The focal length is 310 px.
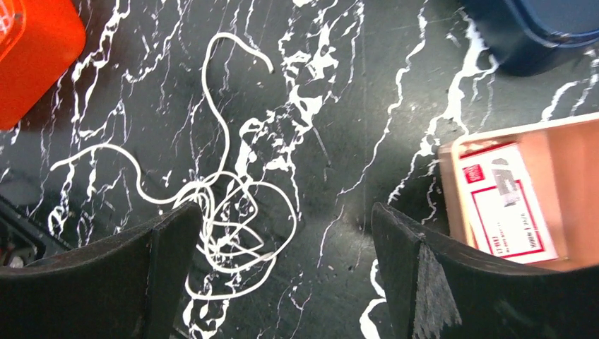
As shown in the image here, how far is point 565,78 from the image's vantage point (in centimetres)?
17.8

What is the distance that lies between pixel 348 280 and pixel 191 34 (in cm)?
24.5

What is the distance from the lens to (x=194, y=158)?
0.897 ft

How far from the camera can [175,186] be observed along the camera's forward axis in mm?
283

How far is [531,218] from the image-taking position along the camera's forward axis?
6.85 inches

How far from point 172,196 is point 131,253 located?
209 mm

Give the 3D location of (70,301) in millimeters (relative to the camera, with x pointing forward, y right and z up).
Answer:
(65, -49, -28)

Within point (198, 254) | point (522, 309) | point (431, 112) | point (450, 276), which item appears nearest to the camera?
point (522, 309)

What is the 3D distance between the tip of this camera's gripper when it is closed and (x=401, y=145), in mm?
107

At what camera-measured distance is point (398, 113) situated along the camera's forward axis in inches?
8.35

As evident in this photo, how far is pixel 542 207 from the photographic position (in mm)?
182

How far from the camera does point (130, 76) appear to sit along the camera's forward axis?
29.5 centimetres

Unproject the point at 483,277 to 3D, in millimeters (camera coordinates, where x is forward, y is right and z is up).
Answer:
(61, 37, -21)

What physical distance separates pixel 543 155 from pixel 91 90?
1.288 feet

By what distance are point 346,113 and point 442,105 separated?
2.54 inches

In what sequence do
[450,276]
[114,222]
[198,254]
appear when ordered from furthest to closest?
[114,222], [198,254], [450,276]

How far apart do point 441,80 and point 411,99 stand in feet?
0.073

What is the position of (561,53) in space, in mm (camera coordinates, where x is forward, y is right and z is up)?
(145, 125, 57)

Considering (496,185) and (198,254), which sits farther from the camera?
(198,254)

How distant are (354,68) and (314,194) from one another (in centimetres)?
9.7

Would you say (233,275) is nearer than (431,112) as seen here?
No

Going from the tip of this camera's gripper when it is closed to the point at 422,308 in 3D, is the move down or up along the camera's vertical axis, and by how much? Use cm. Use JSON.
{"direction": "down", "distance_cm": 2.3}

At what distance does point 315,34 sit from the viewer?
9.01 inches

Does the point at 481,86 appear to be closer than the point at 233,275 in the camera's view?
Yes

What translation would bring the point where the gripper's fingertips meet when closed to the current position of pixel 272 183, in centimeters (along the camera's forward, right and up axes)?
(9.9, -1.5, 0.8)

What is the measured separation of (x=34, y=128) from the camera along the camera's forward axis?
35.0cm

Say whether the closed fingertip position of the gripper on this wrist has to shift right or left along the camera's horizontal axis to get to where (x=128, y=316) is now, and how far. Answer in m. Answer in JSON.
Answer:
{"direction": "left", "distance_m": 0.042}
